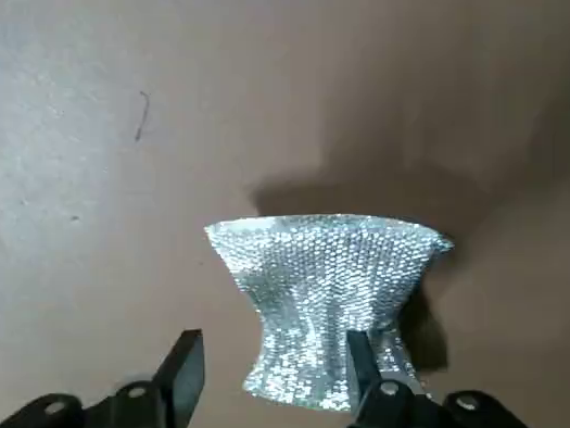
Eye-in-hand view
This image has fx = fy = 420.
Q: Is the camera closer to the spot at pixel (1, 42) than to the spot at pixel (141, 339)?
A: Yes
Q: I'd like the distance from the camera to the spot at pixel (48, 201). Use cm. Roughly is fine.
A: 19cm
Q: Could you estimate how far the spot at pixel (66, 253) is from the camera in cm? Roughly is fine.
A: 20cm
Q: What is the depth value of the spot at pixel (71, 331) in cm? Roughly is fine.
A: 23cm
